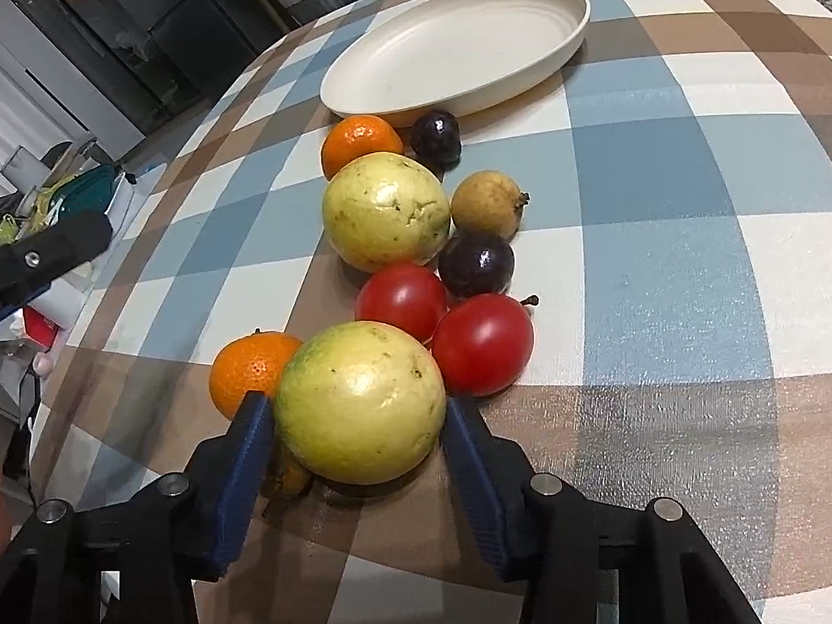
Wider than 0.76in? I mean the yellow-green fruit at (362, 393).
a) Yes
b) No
a)
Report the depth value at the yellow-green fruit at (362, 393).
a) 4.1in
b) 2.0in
a)
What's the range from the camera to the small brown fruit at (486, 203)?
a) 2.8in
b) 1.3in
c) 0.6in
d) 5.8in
d)
